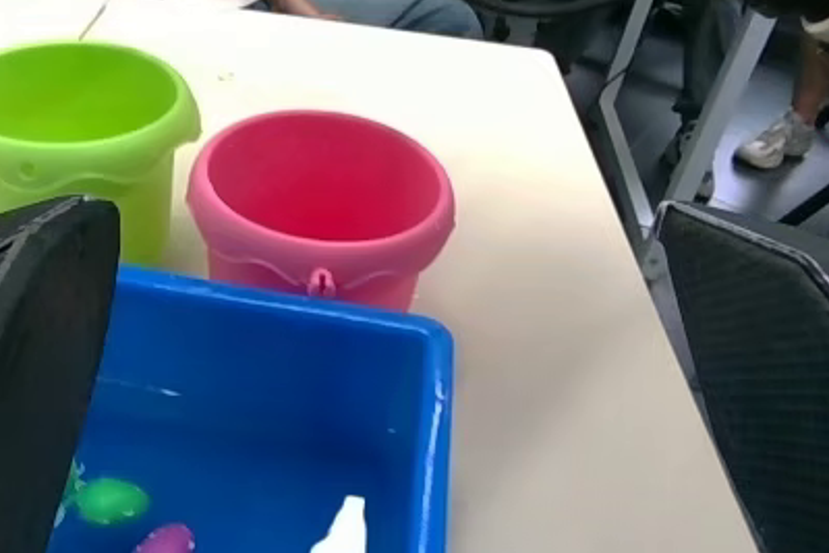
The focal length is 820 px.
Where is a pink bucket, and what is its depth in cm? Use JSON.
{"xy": [380, 199], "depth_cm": 37.3}
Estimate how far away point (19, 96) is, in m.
0.385
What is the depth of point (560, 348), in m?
0.395
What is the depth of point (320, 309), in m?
0.281
